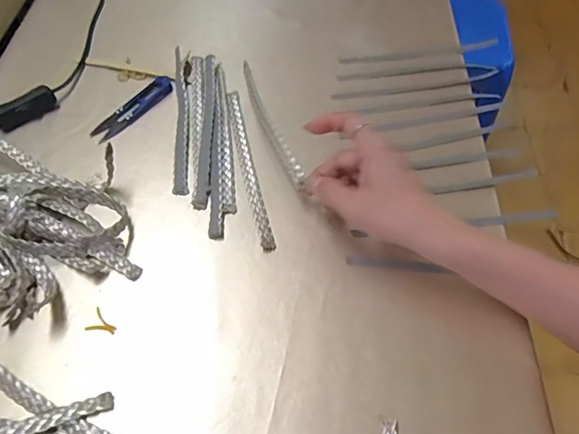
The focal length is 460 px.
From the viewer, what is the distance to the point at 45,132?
0.459 metres

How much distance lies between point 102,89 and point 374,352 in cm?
38.4

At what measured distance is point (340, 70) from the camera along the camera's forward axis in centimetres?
52.1

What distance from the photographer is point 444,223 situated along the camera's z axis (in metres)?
0.335

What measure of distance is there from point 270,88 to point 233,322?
10.12 inches

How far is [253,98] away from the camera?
0.487 metres

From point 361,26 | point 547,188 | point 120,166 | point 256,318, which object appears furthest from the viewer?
point 547,188

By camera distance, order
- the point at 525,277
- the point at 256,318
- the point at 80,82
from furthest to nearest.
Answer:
the point at 80,82 → the point at 256,318 → the point at 525,277

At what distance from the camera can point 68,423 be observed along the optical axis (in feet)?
1.022

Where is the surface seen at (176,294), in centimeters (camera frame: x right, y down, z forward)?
(-9.1, 6.3, 37.1)

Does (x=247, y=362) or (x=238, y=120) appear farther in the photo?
(x=238, y=120)

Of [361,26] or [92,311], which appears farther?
[361,26]

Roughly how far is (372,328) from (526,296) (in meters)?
0.114

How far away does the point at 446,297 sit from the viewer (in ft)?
1.241

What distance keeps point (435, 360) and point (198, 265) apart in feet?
0.663

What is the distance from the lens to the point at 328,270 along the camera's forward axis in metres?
0.385

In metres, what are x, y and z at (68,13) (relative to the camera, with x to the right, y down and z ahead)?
(-0.270, -0.249, 0.565)

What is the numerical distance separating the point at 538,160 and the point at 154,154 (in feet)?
4.455

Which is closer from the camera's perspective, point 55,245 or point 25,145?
point 55,245

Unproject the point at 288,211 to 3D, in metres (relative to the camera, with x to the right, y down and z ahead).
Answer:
(-0.001, -0.005, 0.416)

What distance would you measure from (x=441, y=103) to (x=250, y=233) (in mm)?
263

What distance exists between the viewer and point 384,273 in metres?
0.387

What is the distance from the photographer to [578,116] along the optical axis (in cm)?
164.2
